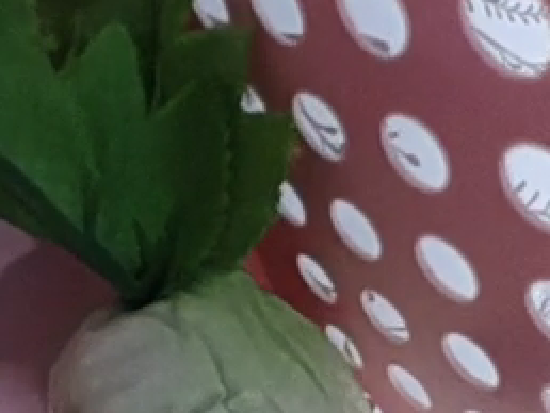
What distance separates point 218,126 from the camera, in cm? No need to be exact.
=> It's 8 cm away.
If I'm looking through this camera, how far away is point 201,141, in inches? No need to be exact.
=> That's 3 in.
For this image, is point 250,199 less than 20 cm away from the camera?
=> Yes.
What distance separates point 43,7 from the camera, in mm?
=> 86 mm from the camera.
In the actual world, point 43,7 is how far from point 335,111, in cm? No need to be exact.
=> 4 cm
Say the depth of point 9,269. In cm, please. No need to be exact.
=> Estimated at 11 cm.
